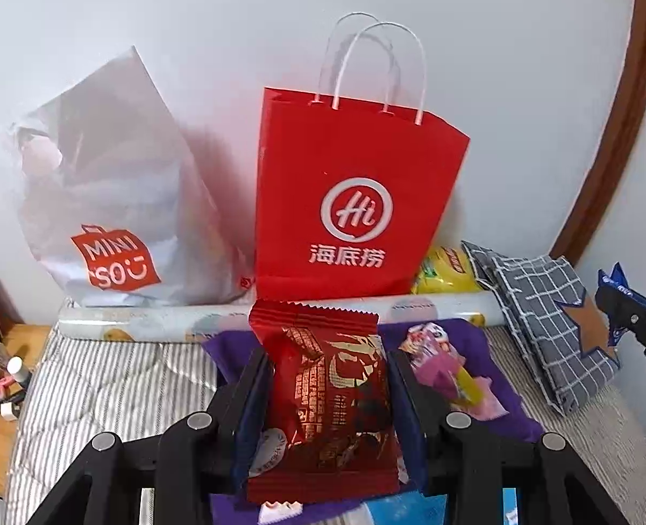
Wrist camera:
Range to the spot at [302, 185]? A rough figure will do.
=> I'd say 355 millimeters.
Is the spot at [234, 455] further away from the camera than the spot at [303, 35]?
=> no
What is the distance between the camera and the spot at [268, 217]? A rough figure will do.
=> 373 millimeters from the camera.
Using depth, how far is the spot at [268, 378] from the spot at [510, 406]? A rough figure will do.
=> About 346 millimeters.
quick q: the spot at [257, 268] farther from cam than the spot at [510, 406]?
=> yes
